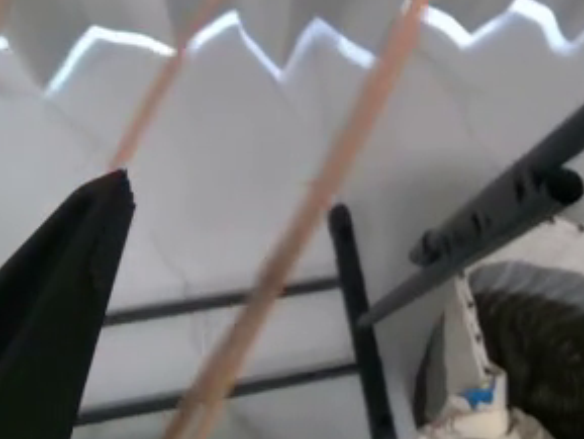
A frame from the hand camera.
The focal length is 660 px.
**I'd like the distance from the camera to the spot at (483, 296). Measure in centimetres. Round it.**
98

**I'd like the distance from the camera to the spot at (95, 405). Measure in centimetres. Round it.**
106

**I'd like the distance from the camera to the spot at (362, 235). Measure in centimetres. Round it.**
116

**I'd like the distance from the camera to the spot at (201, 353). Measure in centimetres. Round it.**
109

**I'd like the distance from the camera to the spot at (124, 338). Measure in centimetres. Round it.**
108

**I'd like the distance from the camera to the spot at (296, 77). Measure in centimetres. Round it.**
122

